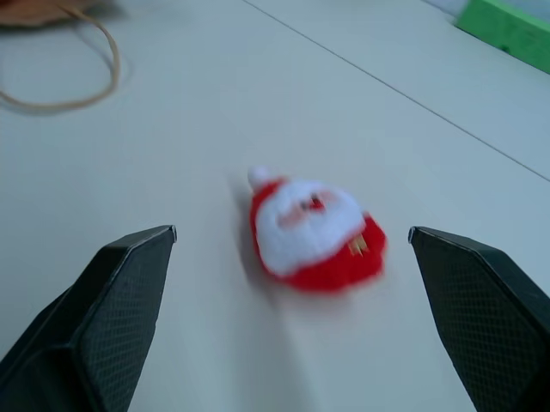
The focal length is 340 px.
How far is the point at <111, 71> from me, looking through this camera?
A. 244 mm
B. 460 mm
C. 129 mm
A.
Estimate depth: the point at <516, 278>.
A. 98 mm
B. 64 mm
B.
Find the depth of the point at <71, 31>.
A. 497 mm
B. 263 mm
B.
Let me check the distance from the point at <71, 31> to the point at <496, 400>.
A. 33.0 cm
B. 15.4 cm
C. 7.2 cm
A.
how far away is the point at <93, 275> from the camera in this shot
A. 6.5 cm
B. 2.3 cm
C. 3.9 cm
A.
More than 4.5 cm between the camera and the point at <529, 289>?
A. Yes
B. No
A.
